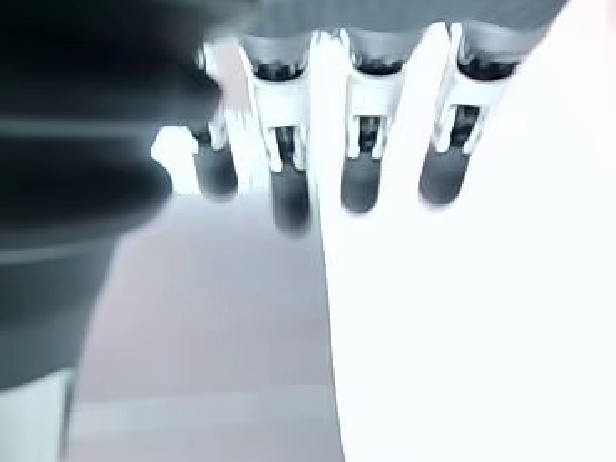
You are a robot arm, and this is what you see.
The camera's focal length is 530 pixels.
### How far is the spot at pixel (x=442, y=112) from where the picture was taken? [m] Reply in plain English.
The spot at pixel (x=442, y=112) is at a depth of 0.121 metres.

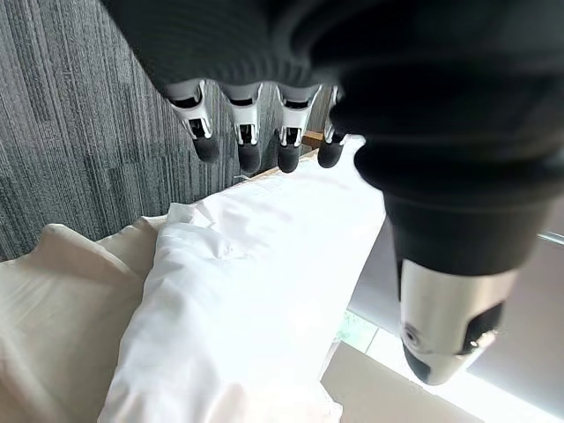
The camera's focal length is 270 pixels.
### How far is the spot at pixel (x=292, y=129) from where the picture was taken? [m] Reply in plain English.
The spot at pixel (x=292, y=129) is at a depth of 0.155 metres.

